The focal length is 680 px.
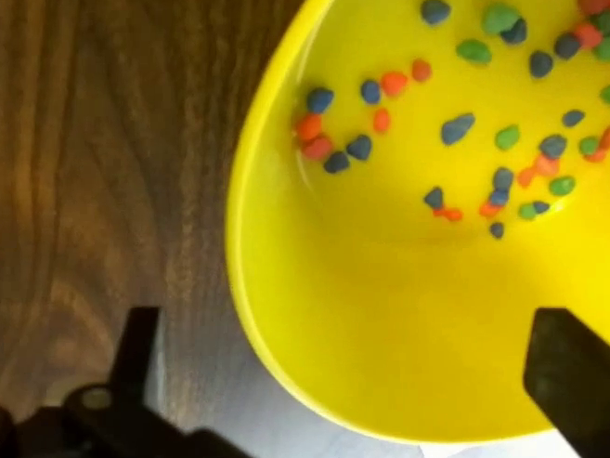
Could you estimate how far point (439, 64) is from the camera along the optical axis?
207mm

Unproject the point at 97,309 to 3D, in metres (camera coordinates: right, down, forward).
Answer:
(-0.071, 0.028, 0.224)

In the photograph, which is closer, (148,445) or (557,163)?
(148,445)

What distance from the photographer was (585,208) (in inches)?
9.66

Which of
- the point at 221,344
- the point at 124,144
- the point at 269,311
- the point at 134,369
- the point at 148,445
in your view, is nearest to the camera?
the point at 148,445

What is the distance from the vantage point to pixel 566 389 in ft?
0.493

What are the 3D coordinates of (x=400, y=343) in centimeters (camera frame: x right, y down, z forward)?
(2.9, 3.6, 21.7)

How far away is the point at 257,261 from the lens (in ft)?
0.526

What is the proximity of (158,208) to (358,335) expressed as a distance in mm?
73

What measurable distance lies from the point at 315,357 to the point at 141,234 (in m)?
0.070

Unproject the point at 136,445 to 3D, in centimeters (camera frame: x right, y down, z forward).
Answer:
(-2.4, 3.1, 9.4)

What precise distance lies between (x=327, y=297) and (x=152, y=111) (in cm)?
7.5

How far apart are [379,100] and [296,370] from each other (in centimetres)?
8.4

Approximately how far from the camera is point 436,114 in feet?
0.710

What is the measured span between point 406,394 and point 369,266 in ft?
0.148

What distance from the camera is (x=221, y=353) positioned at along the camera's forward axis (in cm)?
25.2

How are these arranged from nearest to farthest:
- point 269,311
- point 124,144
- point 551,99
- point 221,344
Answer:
point 269,311 < point 124,144 < point 551,99 < point 221,344

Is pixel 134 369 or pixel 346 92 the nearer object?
pixel 134 369

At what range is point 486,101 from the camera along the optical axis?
8.62 inches

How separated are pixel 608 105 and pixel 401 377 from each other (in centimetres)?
10.9

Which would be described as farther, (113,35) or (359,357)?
(359,357)

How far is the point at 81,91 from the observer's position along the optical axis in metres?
0.182

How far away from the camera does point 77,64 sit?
6.98 inches
